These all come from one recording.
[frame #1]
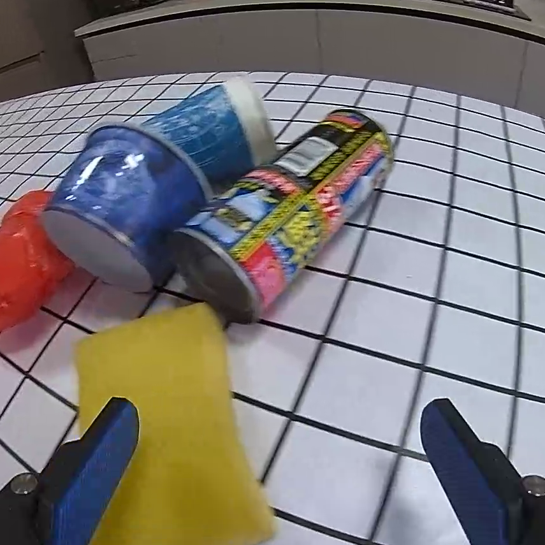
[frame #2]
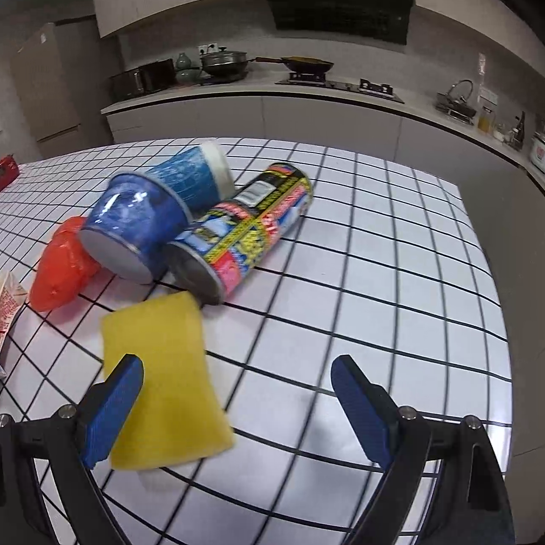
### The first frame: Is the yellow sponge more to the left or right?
Left

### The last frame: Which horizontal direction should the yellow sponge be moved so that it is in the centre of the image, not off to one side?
Right

